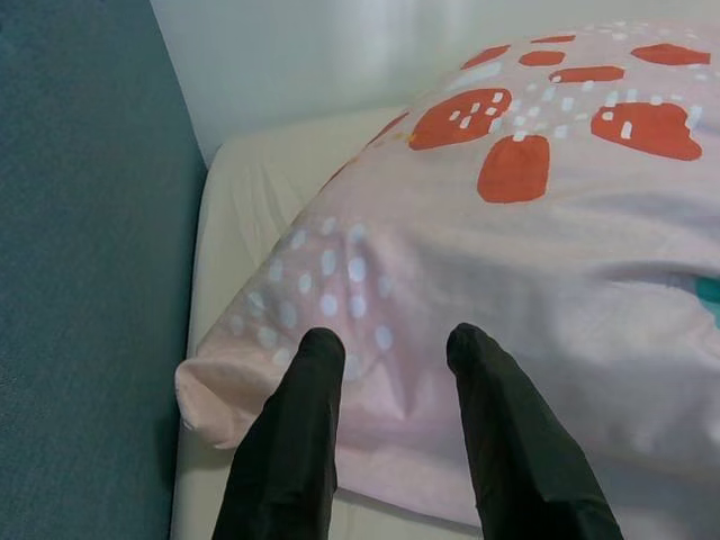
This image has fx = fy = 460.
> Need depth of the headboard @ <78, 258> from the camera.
roughly 23.9 centimeters
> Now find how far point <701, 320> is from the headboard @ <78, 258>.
roughly 29.2 centimeters
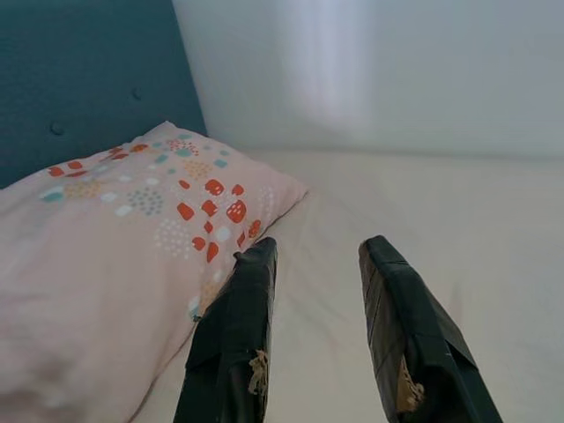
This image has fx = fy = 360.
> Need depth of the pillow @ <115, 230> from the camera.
roughly 49.5 centimeters
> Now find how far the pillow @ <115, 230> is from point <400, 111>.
roughly 66.7 centimeters
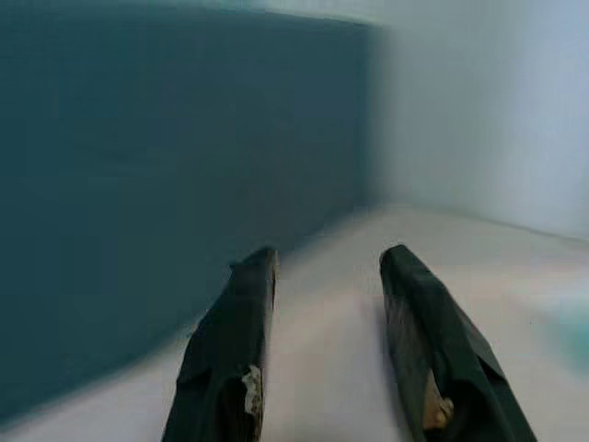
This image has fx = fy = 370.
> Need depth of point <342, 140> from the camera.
roughly 75.6 centimeters
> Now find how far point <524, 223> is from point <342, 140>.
roughly 42.0 centimeters
